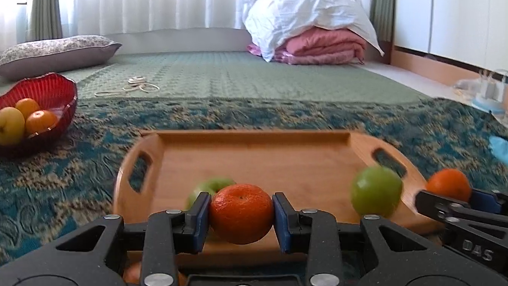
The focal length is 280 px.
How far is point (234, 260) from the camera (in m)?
0.218
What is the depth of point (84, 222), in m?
0.254
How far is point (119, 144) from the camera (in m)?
0.431
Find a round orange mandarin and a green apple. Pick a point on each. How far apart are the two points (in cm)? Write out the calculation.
Round orange mandarin: pixel (241, 213), depth: about 12.4 cm
Green apple: pixel (375, 190), depth: about 25.6 cm
Gap in the image plane: about 13.5 cm
Depth gap = 25.6 - 12.4 = 13.2 cm
Total distance = sqrt(gap in the image plane^2 + depth gap^2) = sqrt(13.5^2 + 13.2^2) = 18.9 cm
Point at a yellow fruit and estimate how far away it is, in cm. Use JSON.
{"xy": [8, 126], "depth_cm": 34.4}
